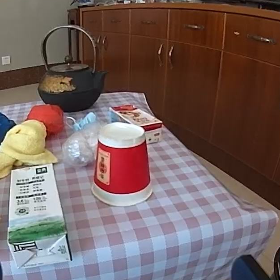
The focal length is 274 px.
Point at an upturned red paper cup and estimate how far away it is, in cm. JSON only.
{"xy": [122, 164], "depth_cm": 29.6}
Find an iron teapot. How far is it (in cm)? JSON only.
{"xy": [70, 84], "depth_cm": 53.6}
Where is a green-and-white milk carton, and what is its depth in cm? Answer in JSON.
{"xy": [37, 213], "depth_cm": 24.8}
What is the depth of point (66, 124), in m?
0.529
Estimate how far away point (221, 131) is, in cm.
117.6
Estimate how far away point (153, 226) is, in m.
0.288
